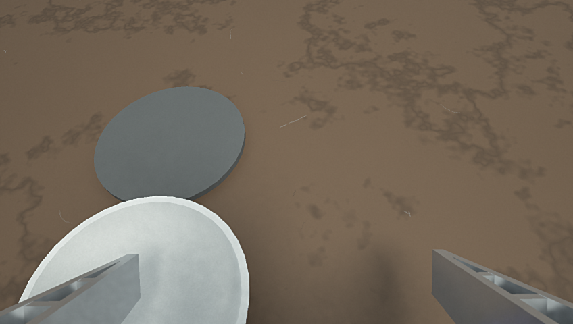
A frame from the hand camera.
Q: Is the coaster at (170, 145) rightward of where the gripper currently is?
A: no
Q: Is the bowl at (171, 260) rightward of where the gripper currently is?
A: no
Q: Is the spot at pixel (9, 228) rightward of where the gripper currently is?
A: no
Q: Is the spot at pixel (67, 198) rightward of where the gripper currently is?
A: no
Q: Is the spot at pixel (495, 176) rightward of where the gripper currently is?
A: yes
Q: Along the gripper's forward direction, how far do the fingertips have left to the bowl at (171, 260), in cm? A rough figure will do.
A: approximately 4 cm
